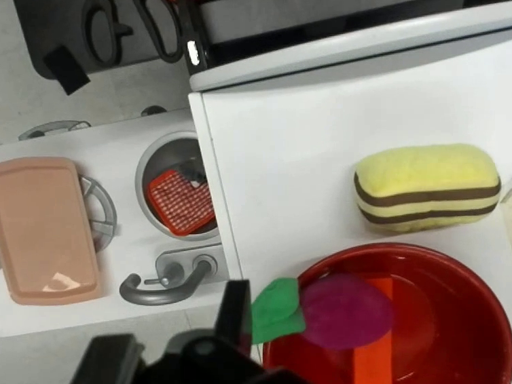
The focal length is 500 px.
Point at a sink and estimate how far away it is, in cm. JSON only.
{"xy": [161, 159], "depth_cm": 74.0}
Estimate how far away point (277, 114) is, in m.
0.33
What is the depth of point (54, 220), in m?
0.74
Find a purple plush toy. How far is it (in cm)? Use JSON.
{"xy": [345, 312], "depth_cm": 29.9}
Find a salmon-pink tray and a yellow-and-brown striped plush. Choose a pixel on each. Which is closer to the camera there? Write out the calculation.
Salmon-pink tray: pixel (40, 230), depth ≈ 74.1 cm
Yellow-and-brown striped plush: pixel (428, 183), depth ≈ 29.0 cm
Depths: 29.0 < 74.1
Answer: yellow-and-brown striped plush
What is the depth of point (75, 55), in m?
0.46
